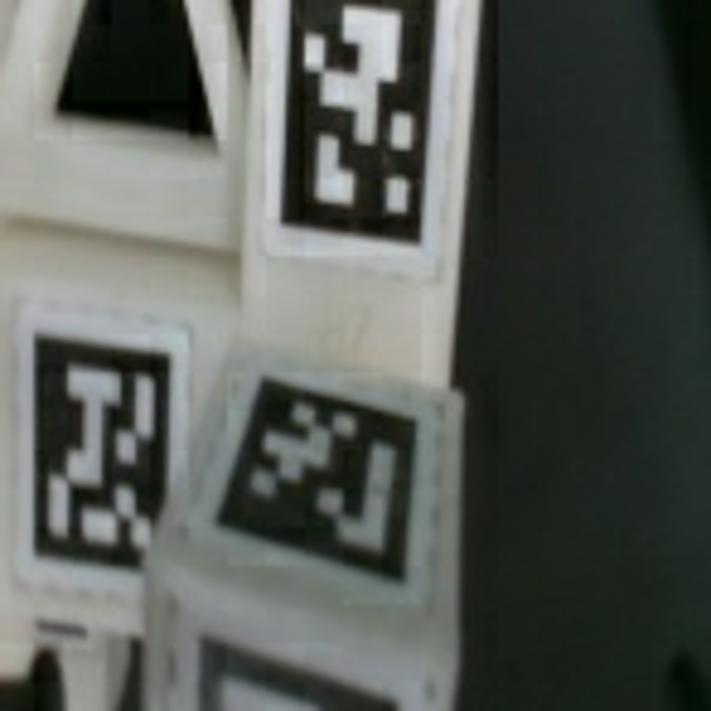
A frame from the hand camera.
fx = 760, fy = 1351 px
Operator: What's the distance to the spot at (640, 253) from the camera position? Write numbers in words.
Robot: two hundred eleven millimetres
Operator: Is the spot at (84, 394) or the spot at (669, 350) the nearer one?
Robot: the spot at (84, 394)
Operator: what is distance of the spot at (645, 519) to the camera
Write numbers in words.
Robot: two hundred twenty-three millimetres
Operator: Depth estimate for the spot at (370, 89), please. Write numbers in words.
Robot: one hundred five millimetres
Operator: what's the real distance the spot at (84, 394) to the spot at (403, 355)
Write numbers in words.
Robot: forty-seven millimetres
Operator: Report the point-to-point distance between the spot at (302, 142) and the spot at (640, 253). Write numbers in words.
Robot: one hundred thirty-five millimetres
